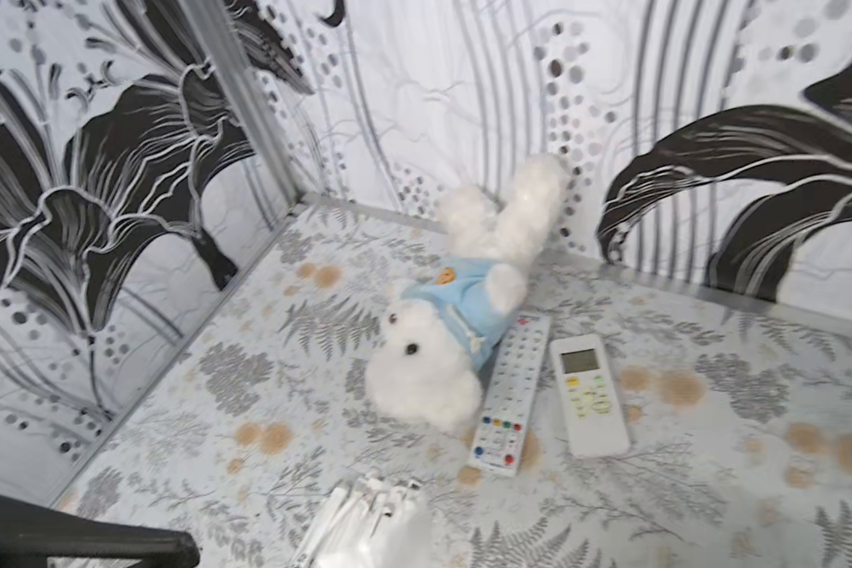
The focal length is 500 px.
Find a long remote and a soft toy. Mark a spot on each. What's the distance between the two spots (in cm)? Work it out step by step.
Long remote: pixel (499, 440), depth ≈ 50.4 cm
Soft toy: pixel (443, 325), depth ≈ 50.3 cm
Difference across the image ≈ 12.1 cm
Depth difference = 50.4 - 50.3 = 0.1 cm
Total distance = √(difference across the image² + depth difference²) = √(12.1² + 0.1²) = 12.1 cm
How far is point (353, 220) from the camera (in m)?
0.776
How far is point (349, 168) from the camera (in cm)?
77.3
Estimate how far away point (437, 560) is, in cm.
47.5
